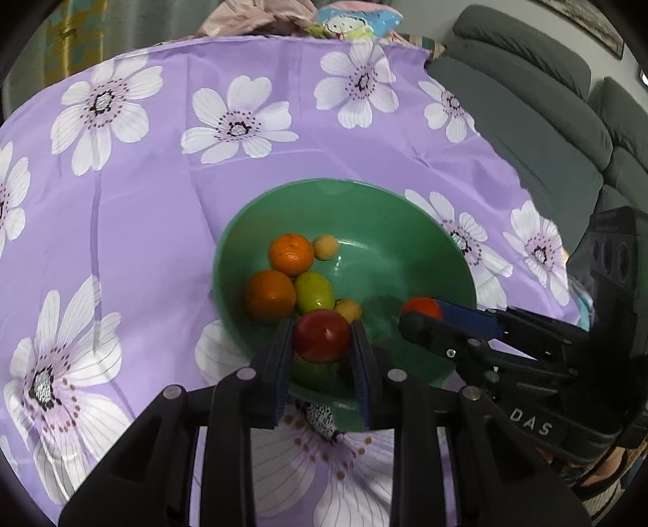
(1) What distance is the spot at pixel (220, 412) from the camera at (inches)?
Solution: 2.2
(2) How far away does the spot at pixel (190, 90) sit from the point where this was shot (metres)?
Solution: 0.331
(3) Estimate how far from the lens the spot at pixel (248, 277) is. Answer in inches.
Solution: 8.1
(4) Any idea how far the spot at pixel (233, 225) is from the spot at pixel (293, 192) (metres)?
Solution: 0.071
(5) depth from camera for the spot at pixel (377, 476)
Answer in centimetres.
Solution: 13.3
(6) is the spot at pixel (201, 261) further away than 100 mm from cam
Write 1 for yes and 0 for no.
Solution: 1
